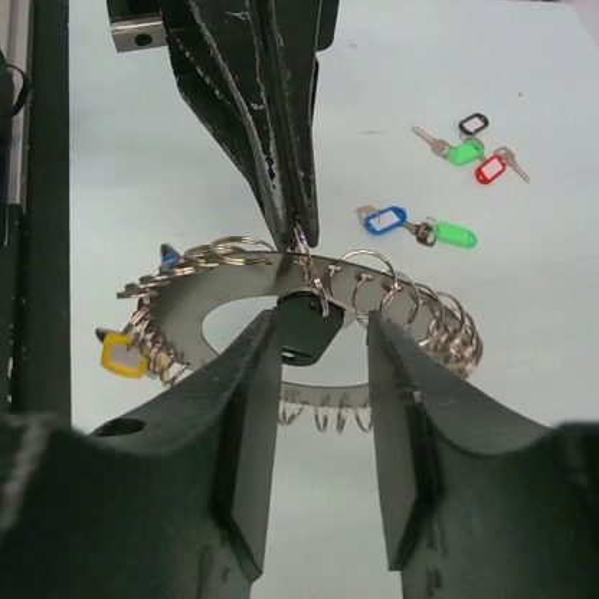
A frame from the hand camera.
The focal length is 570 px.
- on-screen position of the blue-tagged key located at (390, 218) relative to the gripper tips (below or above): above
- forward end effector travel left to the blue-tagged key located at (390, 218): 307 millimetres
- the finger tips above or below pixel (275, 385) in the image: above
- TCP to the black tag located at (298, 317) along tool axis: 25 millimetres
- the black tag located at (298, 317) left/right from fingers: left by 9 millimetres
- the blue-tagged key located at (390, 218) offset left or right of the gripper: right by 63 millimetres
